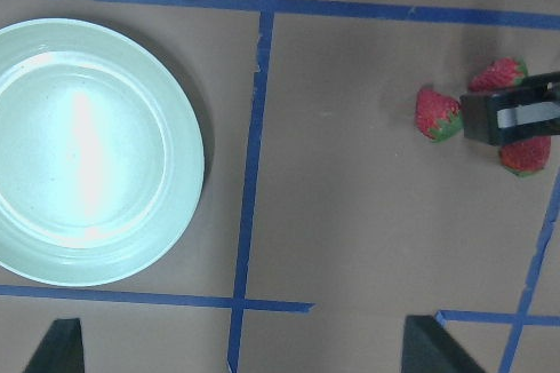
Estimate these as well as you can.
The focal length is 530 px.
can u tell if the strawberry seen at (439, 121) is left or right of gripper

Right

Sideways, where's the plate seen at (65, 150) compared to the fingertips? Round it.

12 centimetres to the left

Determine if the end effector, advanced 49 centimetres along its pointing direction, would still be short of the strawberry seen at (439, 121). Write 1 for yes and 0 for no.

0

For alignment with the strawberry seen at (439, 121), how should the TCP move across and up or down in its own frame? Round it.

15 centimetres to the right, 5 centimetres up

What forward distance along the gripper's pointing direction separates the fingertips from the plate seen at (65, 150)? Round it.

25 centimetres

